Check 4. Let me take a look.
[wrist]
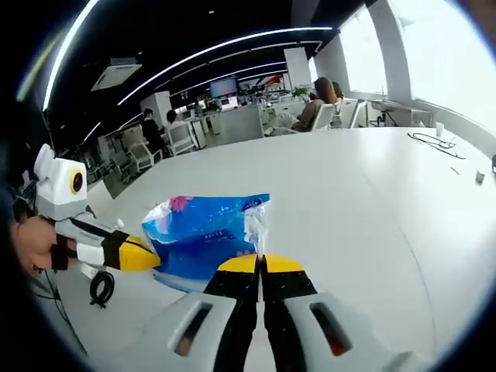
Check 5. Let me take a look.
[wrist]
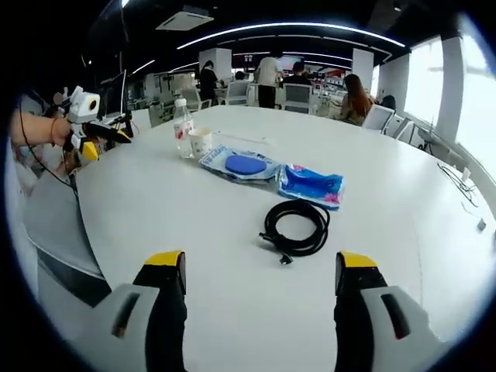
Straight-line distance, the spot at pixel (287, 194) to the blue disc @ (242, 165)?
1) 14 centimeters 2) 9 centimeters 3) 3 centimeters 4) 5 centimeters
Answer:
1
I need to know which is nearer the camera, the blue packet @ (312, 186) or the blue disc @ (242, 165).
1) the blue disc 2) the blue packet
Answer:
2
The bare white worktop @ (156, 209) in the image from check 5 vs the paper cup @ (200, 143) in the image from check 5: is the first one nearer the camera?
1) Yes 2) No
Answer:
1
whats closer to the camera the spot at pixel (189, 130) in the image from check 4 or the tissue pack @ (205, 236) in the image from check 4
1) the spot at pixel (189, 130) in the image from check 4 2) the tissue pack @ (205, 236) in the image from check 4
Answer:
2
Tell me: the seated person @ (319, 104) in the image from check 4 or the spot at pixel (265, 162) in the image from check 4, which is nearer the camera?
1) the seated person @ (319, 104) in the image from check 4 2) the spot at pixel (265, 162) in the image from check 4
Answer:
2
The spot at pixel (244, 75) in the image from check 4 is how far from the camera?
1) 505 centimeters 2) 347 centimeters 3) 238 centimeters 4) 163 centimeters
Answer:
1
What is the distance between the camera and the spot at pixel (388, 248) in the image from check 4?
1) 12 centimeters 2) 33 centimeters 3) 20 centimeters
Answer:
3
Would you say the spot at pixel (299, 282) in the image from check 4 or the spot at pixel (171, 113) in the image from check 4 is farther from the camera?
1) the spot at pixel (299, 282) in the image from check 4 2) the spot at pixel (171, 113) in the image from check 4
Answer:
2
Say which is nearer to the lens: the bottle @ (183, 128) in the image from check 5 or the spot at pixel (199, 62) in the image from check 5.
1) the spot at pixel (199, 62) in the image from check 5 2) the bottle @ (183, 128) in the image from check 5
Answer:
2
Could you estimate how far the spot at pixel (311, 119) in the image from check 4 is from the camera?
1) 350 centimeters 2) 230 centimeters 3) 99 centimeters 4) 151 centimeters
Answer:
4
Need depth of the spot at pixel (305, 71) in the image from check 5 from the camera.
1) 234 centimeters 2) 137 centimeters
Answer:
1
